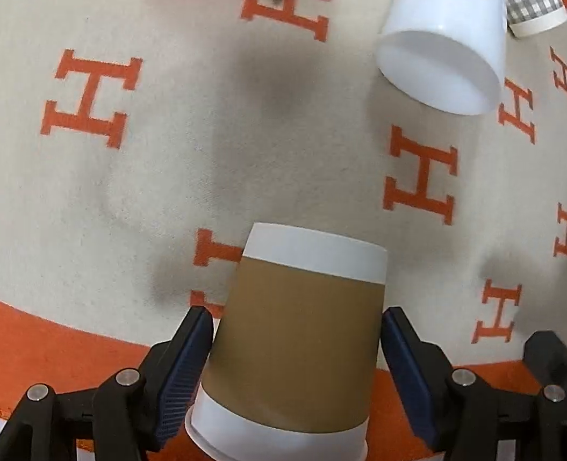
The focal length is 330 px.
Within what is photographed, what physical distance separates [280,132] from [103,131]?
0.084 m

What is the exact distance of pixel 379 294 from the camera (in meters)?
0.109

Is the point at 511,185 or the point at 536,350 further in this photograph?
the point at 511,185

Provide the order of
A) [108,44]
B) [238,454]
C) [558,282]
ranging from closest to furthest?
[238,454] < [108,44] < [558,282]

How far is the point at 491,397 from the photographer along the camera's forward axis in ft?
0.201

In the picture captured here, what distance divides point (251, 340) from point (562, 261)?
0.896ft

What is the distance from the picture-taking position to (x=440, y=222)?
0.568ft

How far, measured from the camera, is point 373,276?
0.350 ft

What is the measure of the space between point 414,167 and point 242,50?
10.9 cm

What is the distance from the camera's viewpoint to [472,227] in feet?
0.588

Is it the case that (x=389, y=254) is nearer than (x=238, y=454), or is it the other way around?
(x=238, y=454)

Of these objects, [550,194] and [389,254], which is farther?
[550,194]

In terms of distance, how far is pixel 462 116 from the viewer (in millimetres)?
173

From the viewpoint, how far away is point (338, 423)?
0.306 ft

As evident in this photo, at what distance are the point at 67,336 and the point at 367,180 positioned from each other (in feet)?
0.562

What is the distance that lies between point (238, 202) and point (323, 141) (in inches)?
1.99

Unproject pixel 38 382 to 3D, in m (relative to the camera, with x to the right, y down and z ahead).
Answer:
(-0.133, 0.082, 0.128)

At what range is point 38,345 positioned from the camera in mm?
129

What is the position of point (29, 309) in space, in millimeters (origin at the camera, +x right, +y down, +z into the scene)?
(-129, 40, 127)

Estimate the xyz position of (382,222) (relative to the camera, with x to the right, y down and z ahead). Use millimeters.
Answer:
(51, -4, 165)

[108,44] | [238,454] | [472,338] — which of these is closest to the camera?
[238,454]

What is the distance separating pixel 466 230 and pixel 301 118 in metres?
0.118

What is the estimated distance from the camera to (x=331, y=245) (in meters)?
0.103
